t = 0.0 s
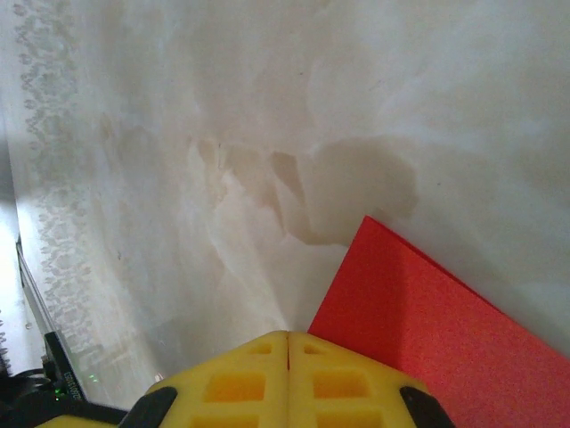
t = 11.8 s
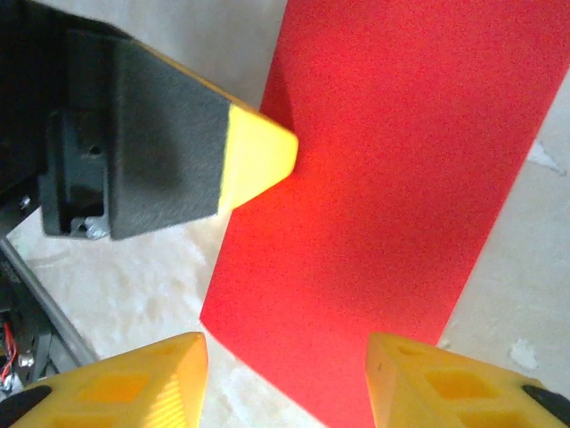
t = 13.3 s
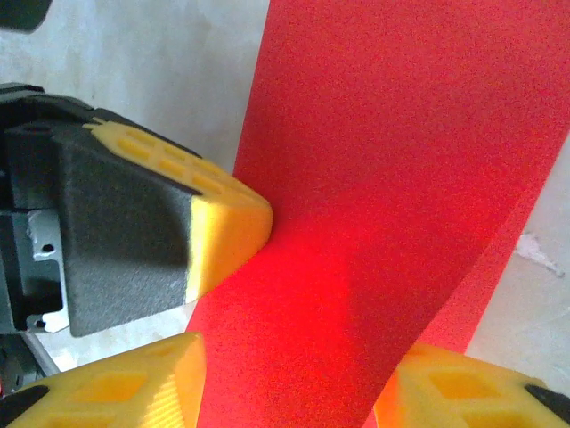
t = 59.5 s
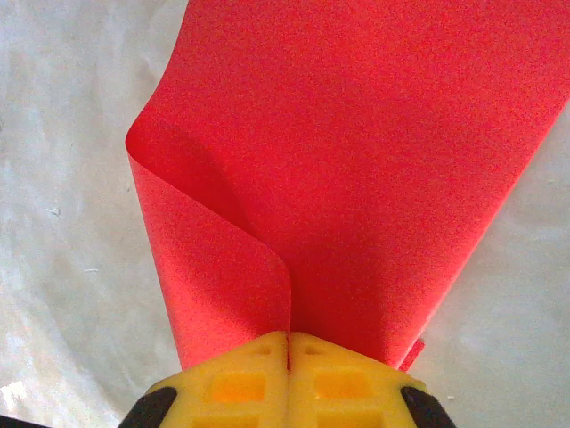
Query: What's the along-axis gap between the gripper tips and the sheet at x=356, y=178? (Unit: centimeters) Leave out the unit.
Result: 0.8
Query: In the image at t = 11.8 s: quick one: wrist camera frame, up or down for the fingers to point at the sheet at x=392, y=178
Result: up
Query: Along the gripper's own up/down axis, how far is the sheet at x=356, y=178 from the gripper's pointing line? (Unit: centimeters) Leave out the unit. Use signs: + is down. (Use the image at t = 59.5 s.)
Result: -4.5
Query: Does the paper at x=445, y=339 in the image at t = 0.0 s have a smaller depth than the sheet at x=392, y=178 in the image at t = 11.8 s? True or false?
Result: true
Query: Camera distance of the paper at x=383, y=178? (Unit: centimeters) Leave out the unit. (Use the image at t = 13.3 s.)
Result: 10.6
